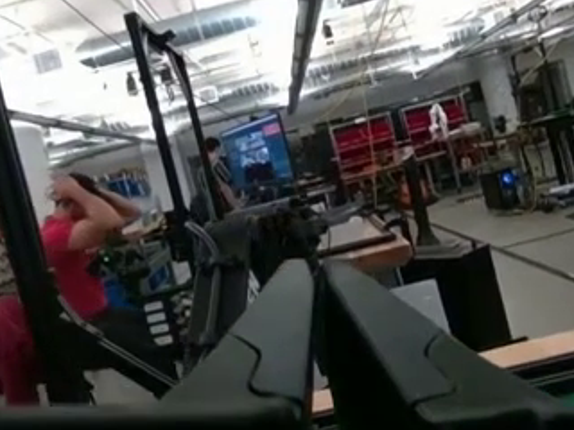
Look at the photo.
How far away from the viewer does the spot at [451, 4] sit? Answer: Approximately 5.77 m.
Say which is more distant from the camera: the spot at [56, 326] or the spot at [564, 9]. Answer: The spot at [564, 9] is farther.
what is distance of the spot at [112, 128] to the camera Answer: The depth is 5.47 m.
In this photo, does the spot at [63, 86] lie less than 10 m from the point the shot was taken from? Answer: yes
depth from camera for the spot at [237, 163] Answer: Estimated at 3.88 m.
